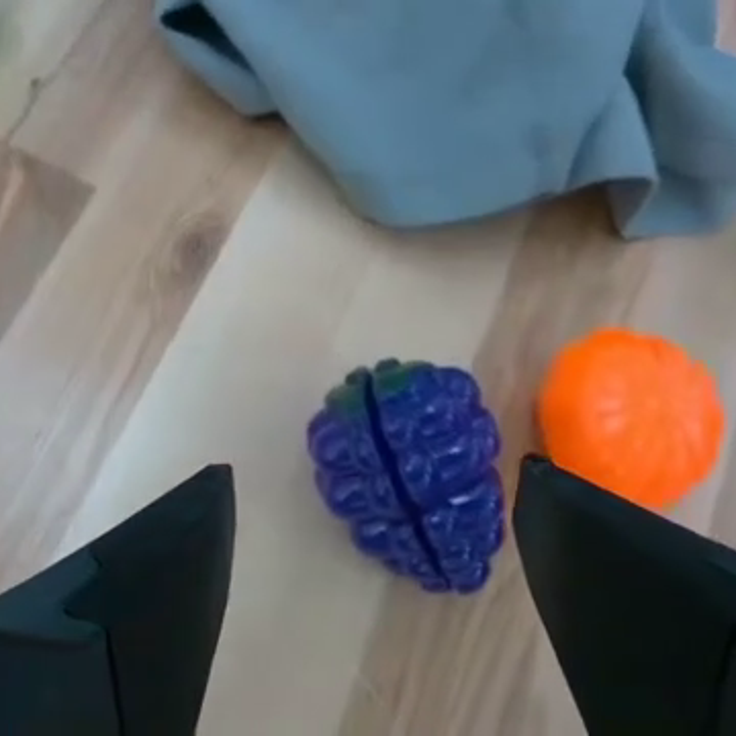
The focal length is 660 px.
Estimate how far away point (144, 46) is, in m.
0.22
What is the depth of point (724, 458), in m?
0.21
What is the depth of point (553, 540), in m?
0.09
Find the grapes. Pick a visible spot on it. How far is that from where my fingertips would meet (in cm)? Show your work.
Where the fingertips would meet: pixel (370, 490), depth ≈ 11.0 cm
Grapes: pixel (409, 475), depth ≈ 15.6 cm
Ahead = object depth - fingertip depth = 15.6 - 11.0 = 4.6 cm
Right of the fingertips ≈ 1.4 cm
Down from the fingertips ≈ 0.5 cm
Distance = √(ahead² + right² + down²) = √(4.6² + 1.4² + 0.5²) = 4.8 cm
